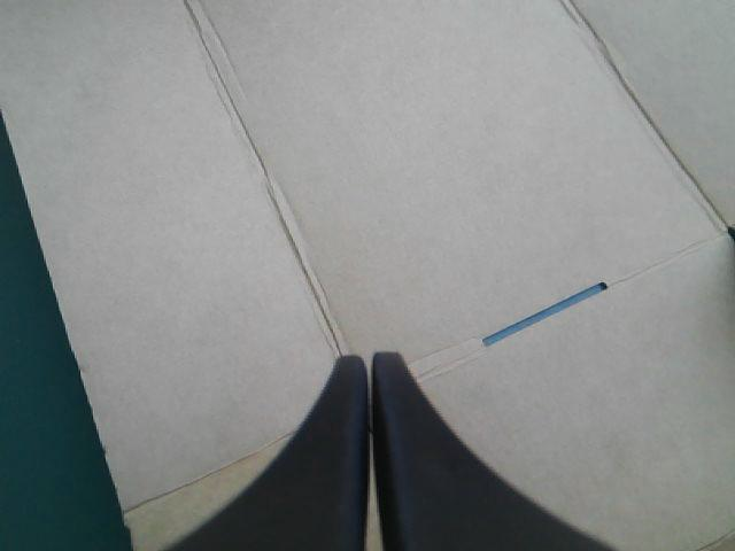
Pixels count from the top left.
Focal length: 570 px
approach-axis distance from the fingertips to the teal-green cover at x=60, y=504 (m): 0.087
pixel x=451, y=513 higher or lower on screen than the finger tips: lower
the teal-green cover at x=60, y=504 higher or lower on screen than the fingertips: lower
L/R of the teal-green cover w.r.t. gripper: left
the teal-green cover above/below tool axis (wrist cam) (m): 0.115 down
